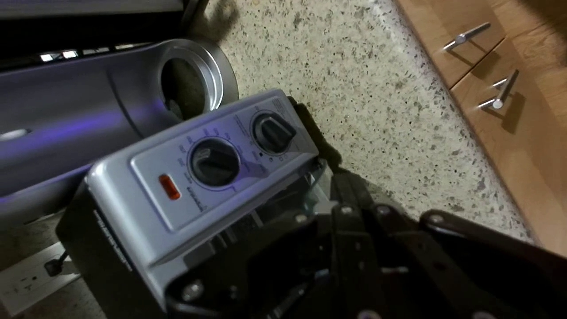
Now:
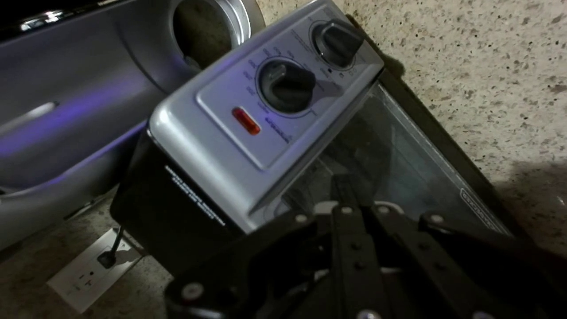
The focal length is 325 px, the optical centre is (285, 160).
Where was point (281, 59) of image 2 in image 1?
[217, 139]
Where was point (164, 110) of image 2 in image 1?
[101, 165]
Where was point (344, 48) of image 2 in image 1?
[277, 138]
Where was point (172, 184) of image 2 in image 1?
[97, 226]
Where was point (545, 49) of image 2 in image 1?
[446, 174]
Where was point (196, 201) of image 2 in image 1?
[113, 244]
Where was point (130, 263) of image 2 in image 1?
[75, 275]
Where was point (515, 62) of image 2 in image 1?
[425, 177]
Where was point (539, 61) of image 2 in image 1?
[442, 182]
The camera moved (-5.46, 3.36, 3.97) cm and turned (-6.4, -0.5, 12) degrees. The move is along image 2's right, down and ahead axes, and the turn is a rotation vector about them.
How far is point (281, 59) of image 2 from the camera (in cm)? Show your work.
Match in image 1: (217, 139)
Lens distortion: small
Corrected for the turn = (217, 139) rotated by (6.4, 0.5, -12) degrees = (212, 117)
Disparity in x = 212 - 281 = -69 px
Pixels from centre = 212 - 285 = -73 px
Depth = (focal length * move right - pixels from centre * move ahead) / disparity = (325 * (-5.46) - (-73) * 3.97) / (-69) = (-1774.5 - (-289.81)) / (-69) = -1484.69 / (-69) = 21.5 cm
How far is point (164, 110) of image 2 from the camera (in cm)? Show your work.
Match in image 1: (101, 165)
Lens distortion: small
Corrected for the turn = (101, 165) rotated by (6.4, 0.5, -12) degrees = (106, 167)
Disparity in x = 106 - 164 = -58 px
Pixels from centre = 106 - 285 = -179 px
Depth = (focal length * move right - pixels from centre * move ahead) / disparity = (325 * (-5.46) - (-179) * 3.97) / (-58) = (-1774.5 - (-710.63)) / (-58) = -1063.87 / (-58) = 18.3 cm
